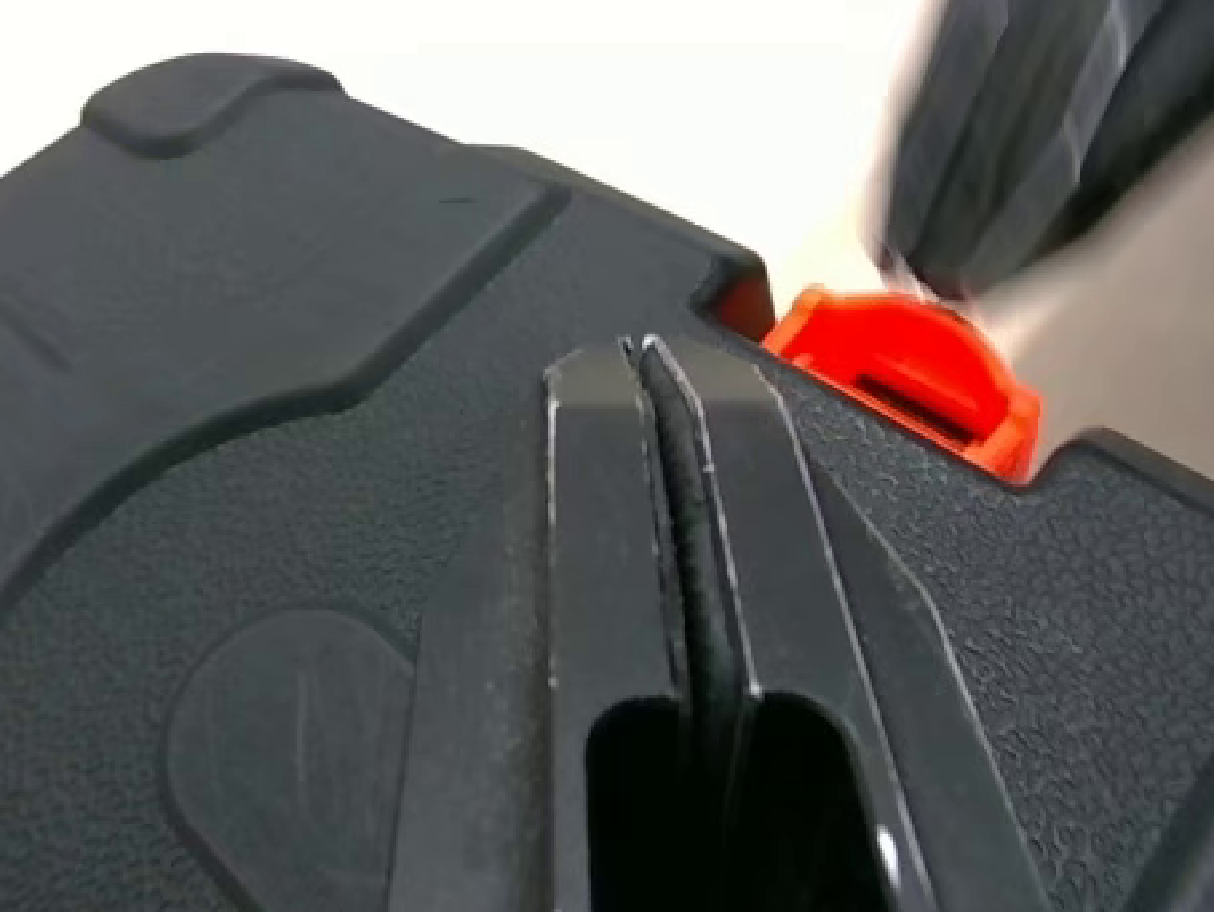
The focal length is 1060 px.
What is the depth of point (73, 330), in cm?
14.4
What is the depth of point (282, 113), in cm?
17.8
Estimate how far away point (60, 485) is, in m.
0.121
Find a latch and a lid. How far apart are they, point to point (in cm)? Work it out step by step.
Latch: pixel (902, 370), depth: about 12.5 cm
Lid: pixel (268, 560), depth: about 10.8 cm
Offset across the image: about 7.3 cm
Depth offset = 12.5 - 10.8 = 1.7 cm
Distance = sqrt(offset across the image^2 + depth offset^2) = sqrt(7.3^2 + 1.7^2) = 7.5 cm
